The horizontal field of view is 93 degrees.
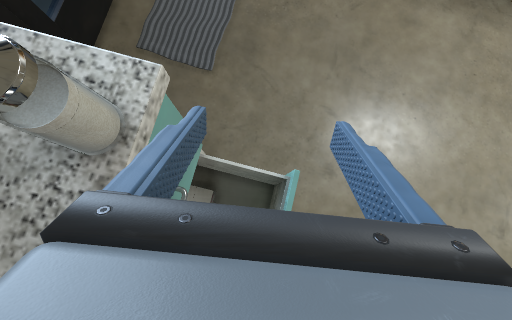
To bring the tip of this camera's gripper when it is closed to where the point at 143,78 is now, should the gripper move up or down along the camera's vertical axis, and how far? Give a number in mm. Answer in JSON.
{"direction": "up", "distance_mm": 71}

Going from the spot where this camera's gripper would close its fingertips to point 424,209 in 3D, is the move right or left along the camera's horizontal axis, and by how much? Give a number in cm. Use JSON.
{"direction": "right", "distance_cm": 6.1}

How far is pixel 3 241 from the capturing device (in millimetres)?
259

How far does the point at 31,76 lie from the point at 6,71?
0.01 m

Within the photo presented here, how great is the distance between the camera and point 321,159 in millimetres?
1219

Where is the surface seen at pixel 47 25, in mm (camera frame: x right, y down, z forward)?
(-823, -531, 972)

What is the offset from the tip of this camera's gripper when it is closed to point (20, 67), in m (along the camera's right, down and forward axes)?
(-0.164, -0.033, -0.047)

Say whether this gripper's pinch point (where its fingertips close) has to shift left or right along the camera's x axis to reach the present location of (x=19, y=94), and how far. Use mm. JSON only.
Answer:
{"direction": "left", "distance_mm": 167}

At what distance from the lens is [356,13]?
1.36m

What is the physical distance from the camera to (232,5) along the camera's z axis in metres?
1.32

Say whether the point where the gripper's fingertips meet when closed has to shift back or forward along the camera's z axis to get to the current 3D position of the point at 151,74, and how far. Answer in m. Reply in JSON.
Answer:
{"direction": "forward", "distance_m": 0.091}

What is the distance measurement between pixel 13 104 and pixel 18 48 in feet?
0.12

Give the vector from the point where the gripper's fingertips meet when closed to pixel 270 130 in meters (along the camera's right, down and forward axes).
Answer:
(0.061, -0.120, 1.023)

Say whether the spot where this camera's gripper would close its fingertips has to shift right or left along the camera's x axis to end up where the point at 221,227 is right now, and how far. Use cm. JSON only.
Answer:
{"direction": "left", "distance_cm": 2.1}

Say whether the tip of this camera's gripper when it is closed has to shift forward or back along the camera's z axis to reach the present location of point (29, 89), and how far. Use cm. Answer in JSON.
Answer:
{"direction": "back", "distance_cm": 3.9}

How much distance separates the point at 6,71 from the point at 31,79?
0.01 m

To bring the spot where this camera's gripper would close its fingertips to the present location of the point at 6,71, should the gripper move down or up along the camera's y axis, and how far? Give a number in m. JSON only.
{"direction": "up", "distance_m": 0.029}

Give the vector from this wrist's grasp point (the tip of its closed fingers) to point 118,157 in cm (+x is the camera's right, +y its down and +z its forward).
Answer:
(-16.8, 2.4, 7.3)

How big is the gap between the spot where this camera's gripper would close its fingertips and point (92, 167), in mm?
210

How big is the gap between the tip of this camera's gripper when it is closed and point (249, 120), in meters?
1.04
